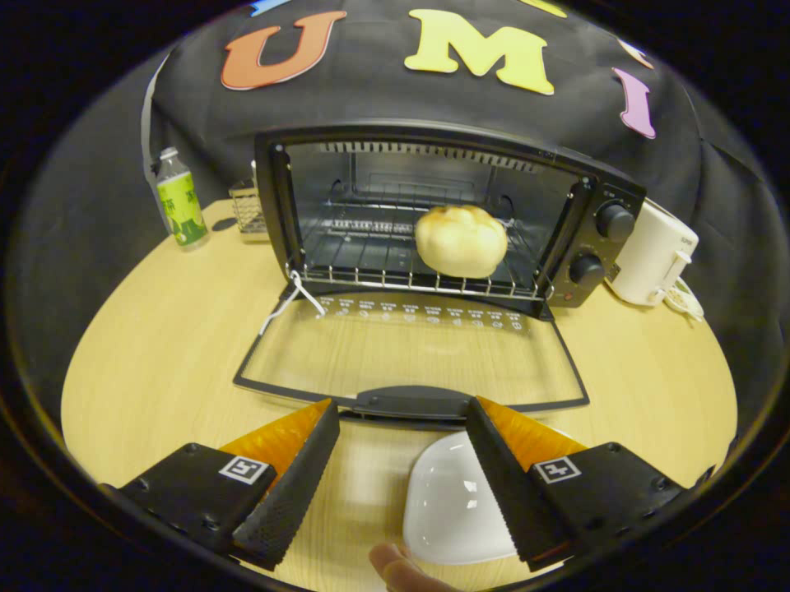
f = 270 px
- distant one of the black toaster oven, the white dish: the black toaster oven
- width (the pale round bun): 70 millimetres
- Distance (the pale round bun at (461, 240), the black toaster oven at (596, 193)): 126 millimetres
